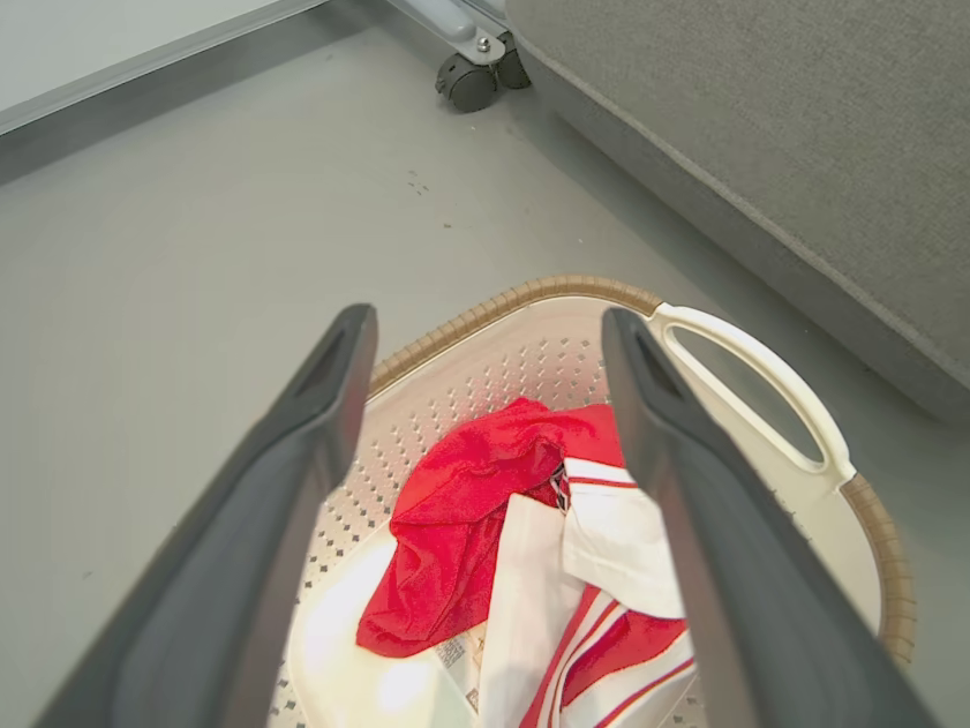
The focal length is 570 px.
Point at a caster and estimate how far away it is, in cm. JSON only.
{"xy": [464, 80], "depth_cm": 58.3}
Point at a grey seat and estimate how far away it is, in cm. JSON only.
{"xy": [889, 77], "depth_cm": 27.2}
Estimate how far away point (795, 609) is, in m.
0.06
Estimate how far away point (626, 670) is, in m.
0.29
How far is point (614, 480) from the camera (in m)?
0.30
